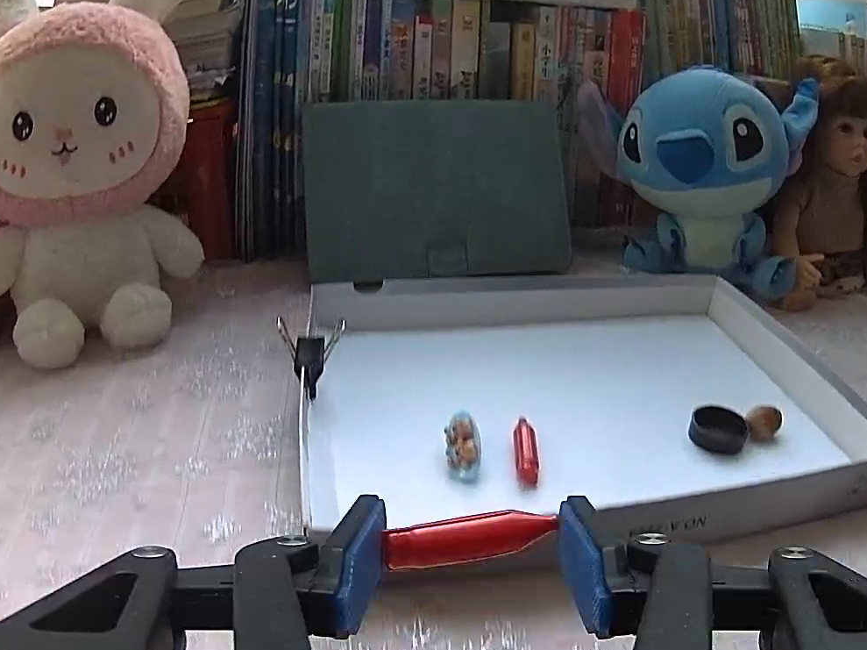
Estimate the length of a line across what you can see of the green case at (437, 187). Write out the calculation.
Physical size ≈ 21.3 cm
Opposite edges: (305, 194), (564, 182)
Apparent size = √((564 − 305)² + (194 − 182)²) = 259 px
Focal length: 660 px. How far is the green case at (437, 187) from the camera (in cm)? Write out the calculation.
Distance = focal length × physical size ÷ apparent size = 660 × 21.3 ÷ 259 = 54.3 cm
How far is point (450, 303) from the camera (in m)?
0.440
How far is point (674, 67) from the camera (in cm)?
61.2
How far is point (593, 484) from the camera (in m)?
0.310
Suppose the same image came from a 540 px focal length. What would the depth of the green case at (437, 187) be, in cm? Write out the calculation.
Distance = focal length × physical size ÷ apparent size = 540 × 21.3 ÷ 259 = 44.4 cm
